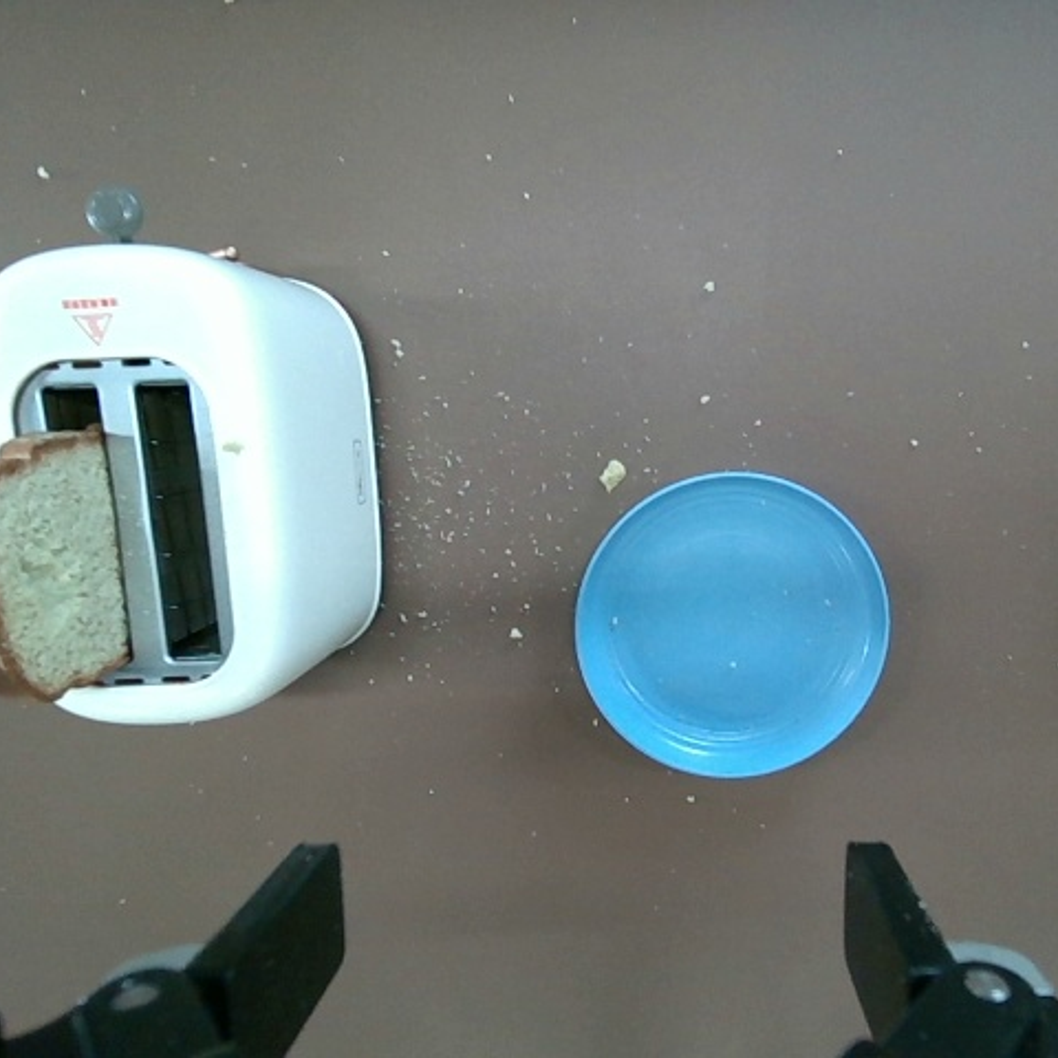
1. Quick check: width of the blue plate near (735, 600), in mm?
196 millimeters
